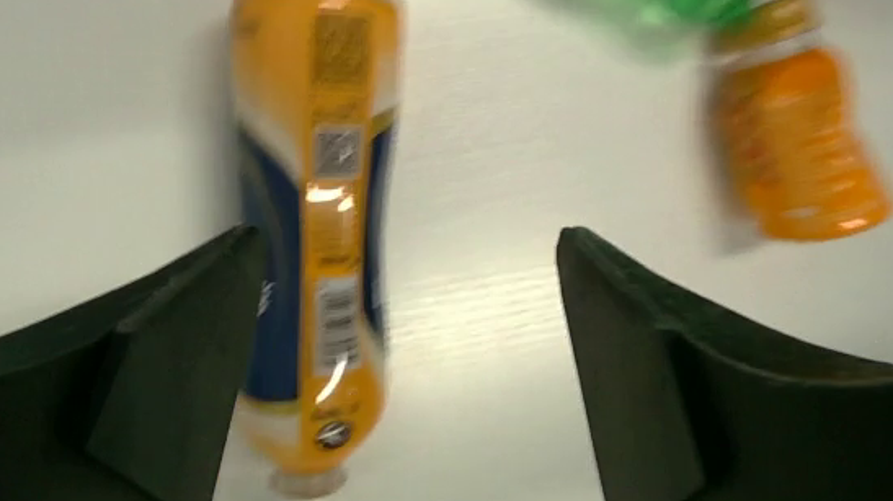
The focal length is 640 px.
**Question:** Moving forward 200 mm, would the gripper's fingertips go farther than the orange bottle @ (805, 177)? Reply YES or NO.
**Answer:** YES.

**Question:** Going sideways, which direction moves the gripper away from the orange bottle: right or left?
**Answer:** left

